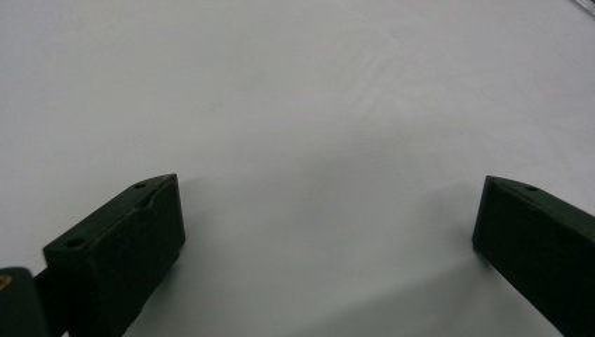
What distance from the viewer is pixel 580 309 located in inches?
2.45

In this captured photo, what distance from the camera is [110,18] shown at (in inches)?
6.27

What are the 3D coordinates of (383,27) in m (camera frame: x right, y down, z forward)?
(0.043, -0.070, 0.150)

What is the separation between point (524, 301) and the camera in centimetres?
8.7

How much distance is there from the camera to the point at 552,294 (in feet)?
0.22

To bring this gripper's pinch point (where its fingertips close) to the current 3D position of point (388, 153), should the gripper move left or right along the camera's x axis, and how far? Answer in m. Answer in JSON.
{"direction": "right", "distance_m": 0.026}

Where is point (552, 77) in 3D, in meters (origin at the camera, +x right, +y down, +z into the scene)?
(0.112, -0.040, 0.133)

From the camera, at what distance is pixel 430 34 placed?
147 mm

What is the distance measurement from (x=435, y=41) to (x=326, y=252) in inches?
4.45

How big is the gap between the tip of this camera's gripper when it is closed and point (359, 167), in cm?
1.7

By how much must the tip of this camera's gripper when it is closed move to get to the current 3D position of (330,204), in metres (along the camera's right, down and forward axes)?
(0.002, 0.006, -0.001)

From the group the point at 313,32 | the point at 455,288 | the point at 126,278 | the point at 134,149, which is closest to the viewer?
the point at 126,278

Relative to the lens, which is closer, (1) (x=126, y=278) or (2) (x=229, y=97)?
(1) (x=126, y=278)

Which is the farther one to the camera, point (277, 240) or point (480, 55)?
point (480, 55)

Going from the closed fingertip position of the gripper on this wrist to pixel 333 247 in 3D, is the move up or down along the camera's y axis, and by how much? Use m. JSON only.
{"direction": "down", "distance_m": 0.020}

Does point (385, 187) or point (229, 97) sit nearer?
point (385, 187)

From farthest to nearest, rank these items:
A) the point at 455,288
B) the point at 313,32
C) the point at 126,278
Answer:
the point at 313,32, the point at 455,288, the point at 126,278

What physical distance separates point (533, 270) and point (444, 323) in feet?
0.12

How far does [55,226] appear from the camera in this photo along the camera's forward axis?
0.11m

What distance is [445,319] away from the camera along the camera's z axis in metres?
0.10

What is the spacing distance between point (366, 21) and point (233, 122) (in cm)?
8.5

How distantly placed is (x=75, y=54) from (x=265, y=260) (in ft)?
0.46

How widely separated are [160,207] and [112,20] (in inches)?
5.25

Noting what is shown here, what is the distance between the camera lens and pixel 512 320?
9.1cm

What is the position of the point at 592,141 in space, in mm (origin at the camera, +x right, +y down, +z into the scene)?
(116, -11, 119)

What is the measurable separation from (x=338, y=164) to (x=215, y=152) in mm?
50

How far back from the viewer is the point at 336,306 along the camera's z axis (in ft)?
0.32
